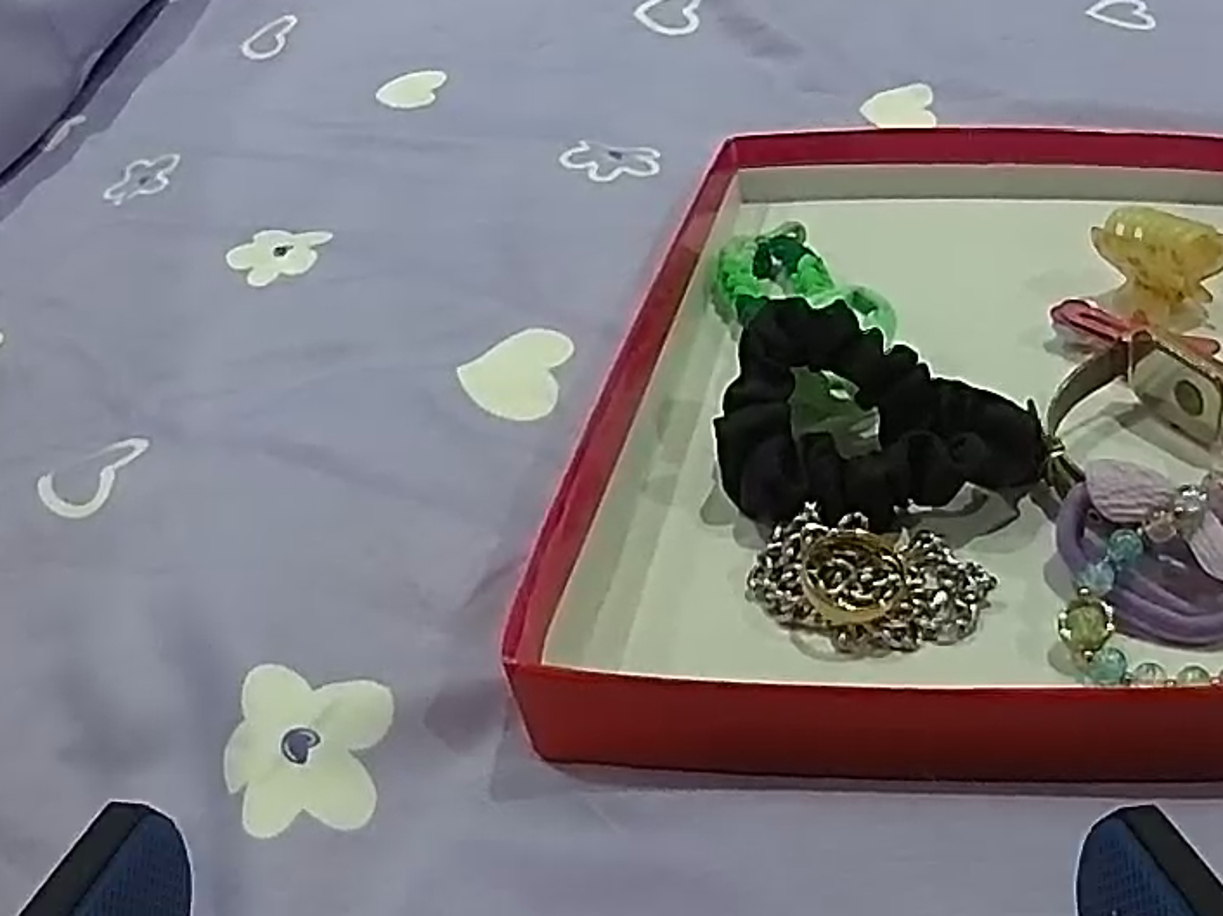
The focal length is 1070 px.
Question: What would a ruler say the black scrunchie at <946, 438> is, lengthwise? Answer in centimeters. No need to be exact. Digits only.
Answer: 8

